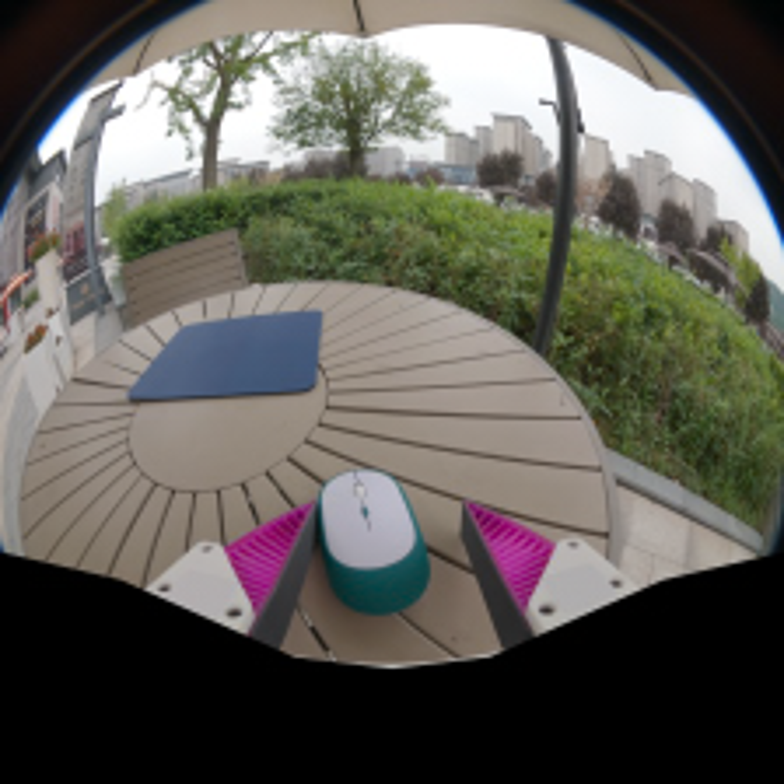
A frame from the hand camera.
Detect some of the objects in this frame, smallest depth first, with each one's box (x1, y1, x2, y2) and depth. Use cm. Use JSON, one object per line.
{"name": "dark blue mouse pad", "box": [130, 312, 322, 402], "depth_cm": 35.3}
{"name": "brown slatted chair", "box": [122, 228, 248, 329], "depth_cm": 74.4}

